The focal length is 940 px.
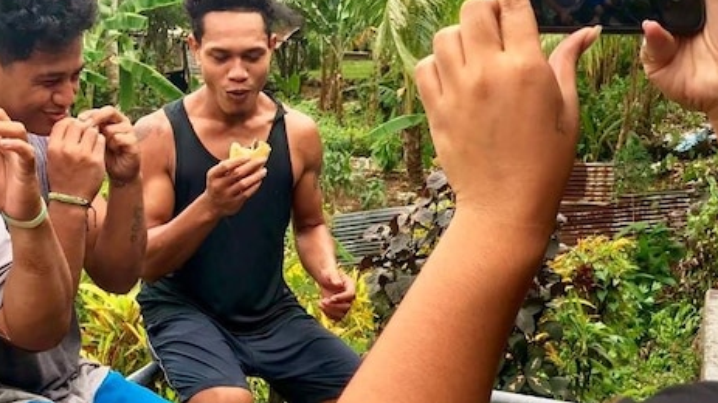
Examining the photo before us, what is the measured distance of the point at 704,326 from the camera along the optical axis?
5.38 m

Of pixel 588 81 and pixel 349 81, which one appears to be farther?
pixel 349 81

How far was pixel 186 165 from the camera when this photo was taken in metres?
3.13

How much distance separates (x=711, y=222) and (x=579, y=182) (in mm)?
2282

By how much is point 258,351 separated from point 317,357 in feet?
0.62

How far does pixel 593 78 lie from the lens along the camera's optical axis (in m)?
11.6

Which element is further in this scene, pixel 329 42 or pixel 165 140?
pixel 329 42

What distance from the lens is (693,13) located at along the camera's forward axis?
1.31 m

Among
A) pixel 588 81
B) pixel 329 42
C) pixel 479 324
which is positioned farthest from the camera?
pixel 329 42

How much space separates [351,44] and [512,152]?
1829 centimetres

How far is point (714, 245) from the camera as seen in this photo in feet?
23.6

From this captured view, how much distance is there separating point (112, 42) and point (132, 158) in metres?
7.97

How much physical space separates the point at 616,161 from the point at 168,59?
13.3 meters

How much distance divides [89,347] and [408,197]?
864 cm

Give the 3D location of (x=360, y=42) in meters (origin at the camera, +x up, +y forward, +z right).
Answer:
(3.27, 19.48, 0.03)

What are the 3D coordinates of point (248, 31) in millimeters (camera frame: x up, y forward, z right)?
(604, 3361, -393)

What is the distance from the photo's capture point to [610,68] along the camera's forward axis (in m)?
11.6

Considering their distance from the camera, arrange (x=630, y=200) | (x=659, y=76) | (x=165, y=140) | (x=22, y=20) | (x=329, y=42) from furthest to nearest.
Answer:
(x=329, y=42) → (x=630, y=200) → (x=165, y=140) → (x=22, y=20) → (x=659, y=76)

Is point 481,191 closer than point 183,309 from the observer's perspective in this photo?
Yes

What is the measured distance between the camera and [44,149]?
8.37ft

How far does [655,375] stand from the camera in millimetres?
5532

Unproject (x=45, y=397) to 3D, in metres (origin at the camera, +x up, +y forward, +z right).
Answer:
(-0.48, 2.28, -0.77)

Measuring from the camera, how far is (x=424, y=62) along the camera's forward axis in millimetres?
1014
